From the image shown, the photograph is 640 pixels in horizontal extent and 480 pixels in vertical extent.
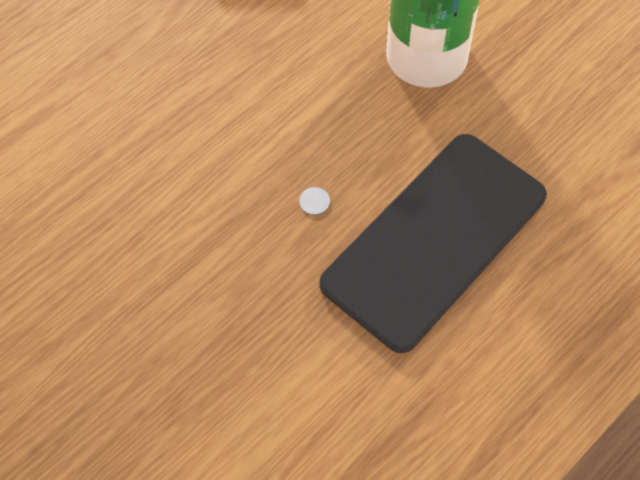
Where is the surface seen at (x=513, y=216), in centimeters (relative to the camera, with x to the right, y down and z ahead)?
(12.8, -1.6, 64.0)

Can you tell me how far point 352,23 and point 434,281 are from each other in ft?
0.73

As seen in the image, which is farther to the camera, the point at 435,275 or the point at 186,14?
the point at 186,14

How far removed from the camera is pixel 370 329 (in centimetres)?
60.7

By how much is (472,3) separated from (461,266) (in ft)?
0.56

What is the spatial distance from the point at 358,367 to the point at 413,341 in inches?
1.49

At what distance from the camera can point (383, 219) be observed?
2.103 ft

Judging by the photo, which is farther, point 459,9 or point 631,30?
point 631,30

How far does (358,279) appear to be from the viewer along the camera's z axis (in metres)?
0.62

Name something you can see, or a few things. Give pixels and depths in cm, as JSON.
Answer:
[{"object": "coin", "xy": [314, 201], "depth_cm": 65.5}]

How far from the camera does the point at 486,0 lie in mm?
733

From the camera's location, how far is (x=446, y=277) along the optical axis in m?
0.62

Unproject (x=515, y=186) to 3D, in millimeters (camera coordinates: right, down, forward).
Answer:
(131, -36, 651)

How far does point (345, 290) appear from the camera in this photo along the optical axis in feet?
2.03

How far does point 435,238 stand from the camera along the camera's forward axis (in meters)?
0.63

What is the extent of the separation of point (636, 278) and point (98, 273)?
35.1cm

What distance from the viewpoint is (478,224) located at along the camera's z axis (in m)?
0.64

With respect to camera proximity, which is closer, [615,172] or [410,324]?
[410,324]
